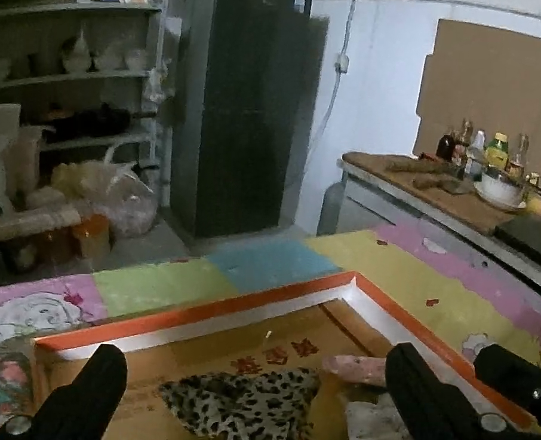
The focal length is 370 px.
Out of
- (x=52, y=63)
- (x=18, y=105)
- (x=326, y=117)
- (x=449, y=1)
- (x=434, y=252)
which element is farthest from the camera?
(x=326, y=117)

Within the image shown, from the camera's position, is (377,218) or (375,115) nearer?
(377,218)

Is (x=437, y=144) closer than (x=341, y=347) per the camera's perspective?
No

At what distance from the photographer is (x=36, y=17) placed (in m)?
1.362

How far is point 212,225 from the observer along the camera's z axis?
2.073 metres

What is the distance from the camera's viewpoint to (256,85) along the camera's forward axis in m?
1.841

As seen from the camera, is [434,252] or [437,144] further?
[437,144]

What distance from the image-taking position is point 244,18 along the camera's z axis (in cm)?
161.3

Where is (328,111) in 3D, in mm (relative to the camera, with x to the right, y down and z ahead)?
(340, -633, 2056)

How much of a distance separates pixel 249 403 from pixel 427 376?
120 millimetres

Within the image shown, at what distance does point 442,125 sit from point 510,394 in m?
1.547

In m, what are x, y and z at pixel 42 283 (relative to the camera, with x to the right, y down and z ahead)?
(-0.231, 0.061, 0.316)

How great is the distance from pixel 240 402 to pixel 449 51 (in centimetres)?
163.2

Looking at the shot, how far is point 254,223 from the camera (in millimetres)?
2259

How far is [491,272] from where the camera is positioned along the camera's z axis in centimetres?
82.7

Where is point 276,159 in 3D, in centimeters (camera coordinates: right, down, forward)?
(3.8, -35.9, 215.4)

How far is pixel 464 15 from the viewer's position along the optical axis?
124.2 centimetres

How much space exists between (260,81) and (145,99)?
2.043 feet

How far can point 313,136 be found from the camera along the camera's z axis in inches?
86.45

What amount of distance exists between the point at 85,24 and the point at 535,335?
214.4cm

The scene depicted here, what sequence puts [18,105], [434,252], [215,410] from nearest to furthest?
[215,410]
[434,252]
[18,105]

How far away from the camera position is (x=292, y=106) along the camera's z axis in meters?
2.042

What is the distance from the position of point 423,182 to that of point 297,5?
1246 millimetres
